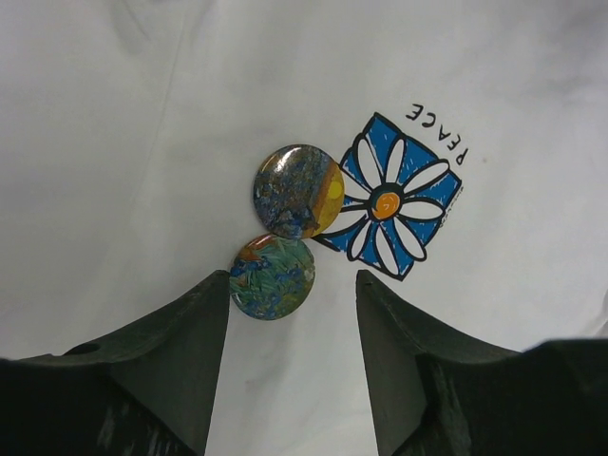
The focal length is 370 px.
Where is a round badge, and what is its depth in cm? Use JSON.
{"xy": [272, 276], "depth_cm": 17.8}
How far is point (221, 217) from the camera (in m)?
0.166
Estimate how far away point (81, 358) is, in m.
0.067
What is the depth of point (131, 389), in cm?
6.6
